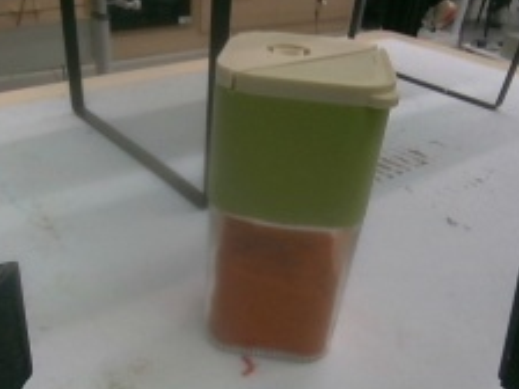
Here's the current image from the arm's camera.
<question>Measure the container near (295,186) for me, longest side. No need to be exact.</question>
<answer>134 mm</answer>
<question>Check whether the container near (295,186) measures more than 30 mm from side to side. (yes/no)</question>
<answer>Yes</answer>
